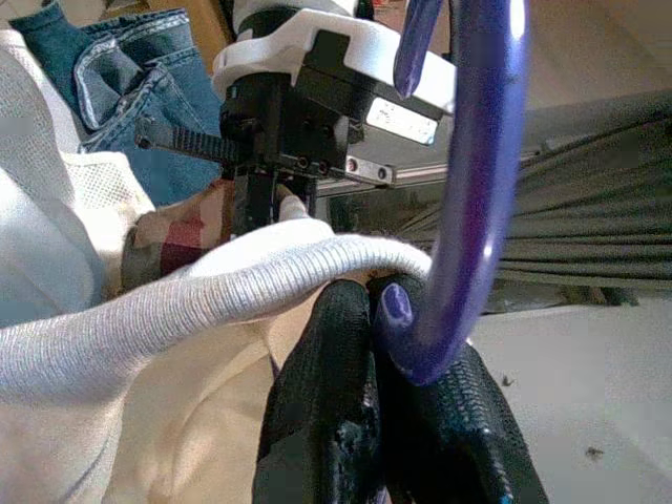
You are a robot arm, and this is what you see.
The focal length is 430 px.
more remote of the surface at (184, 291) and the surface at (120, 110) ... the surface at (120, 110)
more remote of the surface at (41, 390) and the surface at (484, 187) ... the surface at (41, 390)
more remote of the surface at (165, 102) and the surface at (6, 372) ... the surface at (165, 102)
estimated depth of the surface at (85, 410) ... 9 centimetres
